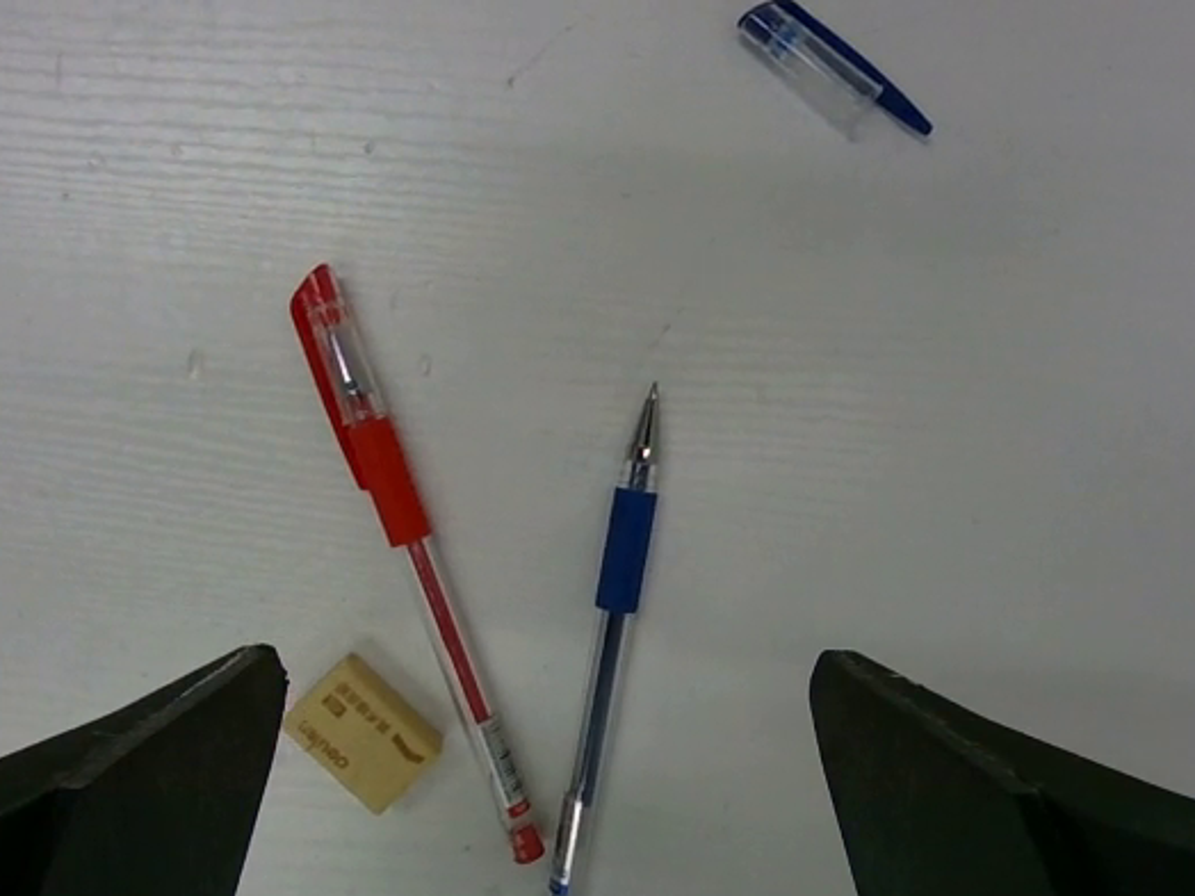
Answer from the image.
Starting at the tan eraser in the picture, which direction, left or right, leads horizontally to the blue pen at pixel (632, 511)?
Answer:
Right
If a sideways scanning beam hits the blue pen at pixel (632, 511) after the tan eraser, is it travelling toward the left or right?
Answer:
Right
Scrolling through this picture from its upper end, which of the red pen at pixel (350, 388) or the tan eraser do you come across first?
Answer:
The red pen
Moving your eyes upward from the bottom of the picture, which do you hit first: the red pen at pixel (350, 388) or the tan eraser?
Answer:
The tan eraser
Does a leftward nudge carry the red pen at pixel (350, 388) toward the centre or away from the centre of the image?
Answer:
Away from the centre
